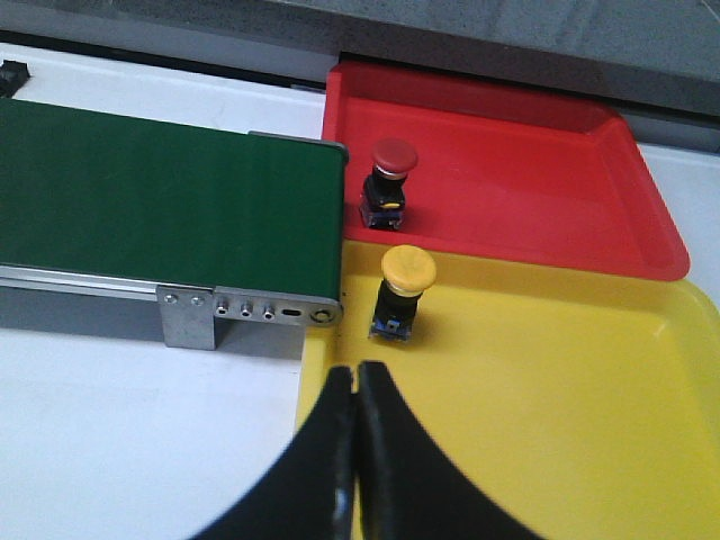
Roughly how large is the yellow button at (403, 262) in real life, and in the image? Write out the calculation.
Real span ≈ 3.6 cm
Opposite edges: (391, 248), (426, 288)
Apparent span = √((426 - 391)² + (288 - 248)²) = 53 px
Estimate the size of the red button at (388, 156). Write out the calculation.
Real span ≈ 3.5 cm
Opposite edges: (372, 156), (416, 156)
Apparent span = 416 - 372 = 44 px
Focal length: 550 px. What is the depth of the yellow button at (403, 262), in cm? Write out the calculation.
Depth = focal length × real span / apparent span = 550 × 3.6 / 53 = 37.4 cm
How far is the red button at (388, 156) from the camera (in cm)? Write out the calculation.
Depth = focal length × real span / apparent span = 550 × 3.5 / 44 = 43.8 cm
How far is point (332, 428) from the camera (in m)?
0.088
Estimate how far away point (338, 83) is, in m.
0.562
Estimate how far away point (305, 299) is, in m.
0.342
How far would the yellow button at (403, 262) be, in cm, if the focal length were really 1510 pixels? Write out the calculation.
Depth = focal length × real span / apparent span = 1510 × 3.6 / 53 = 102.6 cm
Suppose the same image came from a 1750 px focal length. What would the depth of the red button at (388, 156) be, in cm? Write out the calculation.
Depth = focal length × real span / apparent span = 1750 × 3.5 / 44 = 139.2 cm
